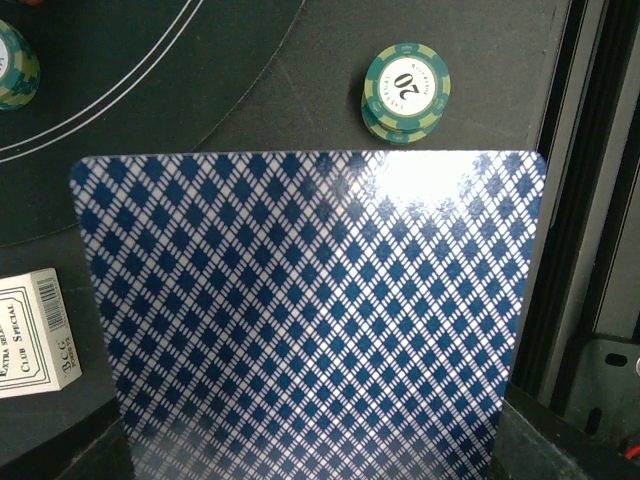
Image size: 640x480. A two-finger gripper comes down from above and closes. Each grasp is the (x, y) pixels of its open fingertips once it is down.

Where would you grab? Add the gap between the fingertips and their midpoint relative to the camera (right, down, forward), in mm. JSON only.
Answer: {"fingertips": [[347, 63], [455, 134]], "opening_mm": 64, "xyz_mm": [40, -72, 195]}

